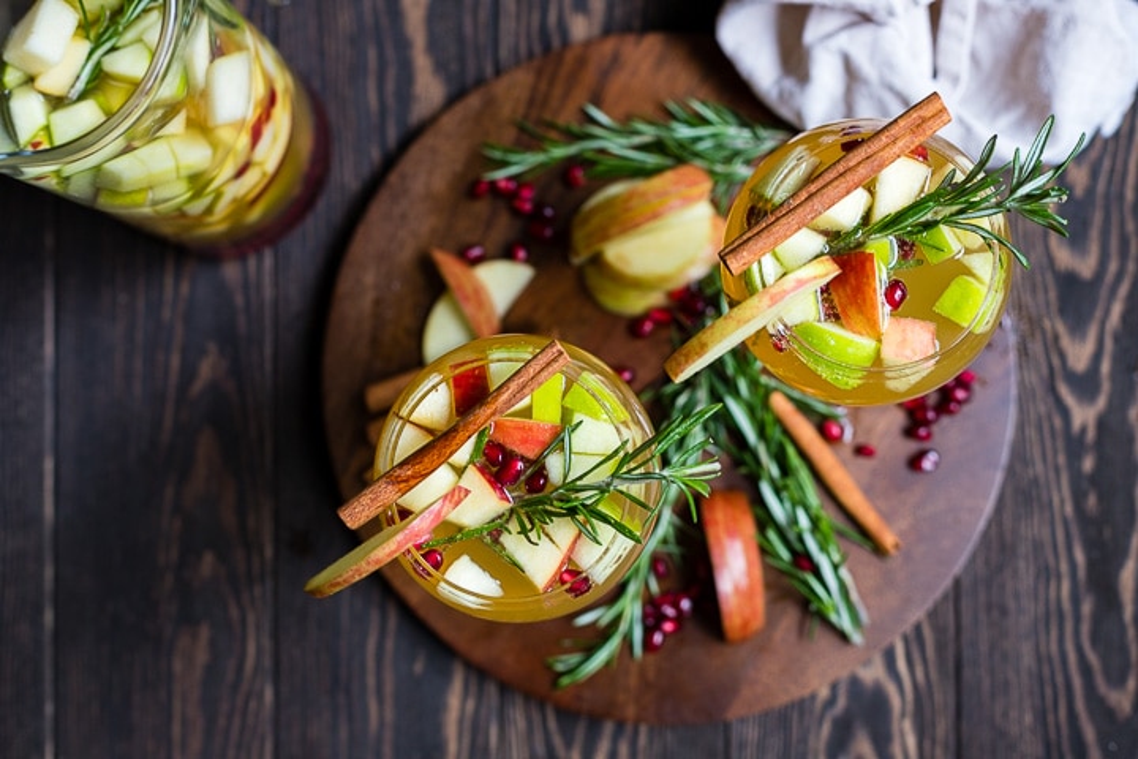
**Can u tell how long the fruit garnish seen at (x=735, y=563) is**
roughly 5.4 cm

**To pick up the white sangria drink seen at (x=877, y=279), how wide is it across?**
roughly 8.6 cm

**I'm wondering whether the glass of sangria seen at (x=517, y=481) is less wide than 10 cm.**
yes

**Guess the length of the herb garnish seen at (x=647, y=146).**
roughly 11.3 cm

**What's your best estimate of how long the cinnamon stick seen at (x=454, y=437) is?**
roughly 8.1 cm

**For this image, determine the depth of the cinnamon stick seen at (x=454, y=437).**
roughly 46.9 cm

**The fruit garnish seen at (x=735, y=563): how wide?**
roughly 1.8 cm

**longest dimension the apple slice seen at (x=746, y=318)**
roughly 5.8 cm

